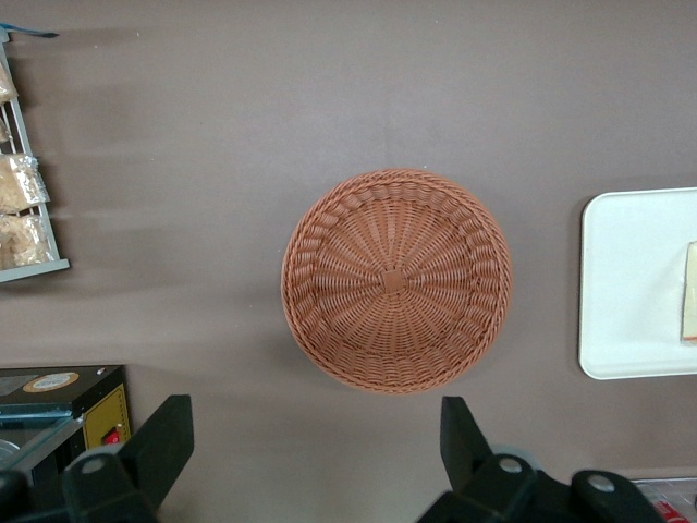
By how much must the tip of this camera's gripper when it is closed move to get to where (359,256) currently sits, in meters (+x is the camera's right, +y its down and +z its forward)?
(0.024, -0.067, 0.409)

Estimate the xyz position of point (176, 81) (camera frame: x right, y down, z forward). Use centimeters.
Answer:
(-23.0, -24.5, 55.3)

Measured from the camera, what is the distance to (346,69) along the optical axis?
0.549m

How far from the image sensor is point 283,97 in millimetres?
555

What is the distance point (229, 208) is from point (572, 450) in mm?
614

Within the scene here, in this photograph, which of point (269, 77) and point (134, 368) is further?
point (134, 368)

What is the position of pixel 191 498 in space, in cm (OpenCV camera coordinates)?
(-24.6, 35.5, 64.5)

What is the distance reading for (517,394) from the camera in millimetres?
616

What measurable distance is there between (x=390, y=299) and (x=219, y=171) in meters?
0.290

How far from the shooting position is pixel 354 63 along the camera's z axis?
0.548m

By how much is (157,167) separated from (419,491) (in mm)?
607

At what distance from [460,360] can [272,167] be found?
35.9 centimetres

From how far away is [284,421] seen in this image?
0.625 m

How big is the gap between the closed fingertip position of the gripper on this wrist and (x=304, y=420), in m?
0.496

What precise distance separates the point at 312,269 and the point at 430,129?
24.5cm

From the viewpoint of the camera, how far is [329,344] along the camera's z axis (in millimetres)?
576

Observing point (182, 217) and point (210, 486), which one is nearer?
point (182, 217)

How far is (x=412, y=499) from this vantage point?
25.30 inches

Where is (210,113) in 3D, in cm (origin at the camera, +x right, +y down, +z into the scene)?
(-18.7, -20.4, 55.9)

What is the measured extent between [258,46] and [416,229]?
31.5 cm

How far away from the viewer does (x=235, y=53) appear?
0.547m

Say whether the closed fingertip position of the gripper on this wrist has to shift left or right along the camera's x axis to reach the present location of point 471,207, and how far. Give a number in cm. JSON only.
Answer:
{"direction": "right", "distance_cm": 15.9}

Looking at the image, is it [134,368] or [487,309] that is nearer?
[487,309]

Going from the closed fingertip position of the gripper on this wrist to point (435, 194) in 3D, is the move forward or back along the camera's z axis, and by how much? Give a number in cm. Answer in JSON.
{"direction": "forward", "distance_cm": 36.9}

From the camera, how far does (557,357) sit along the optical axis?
0.608 meters
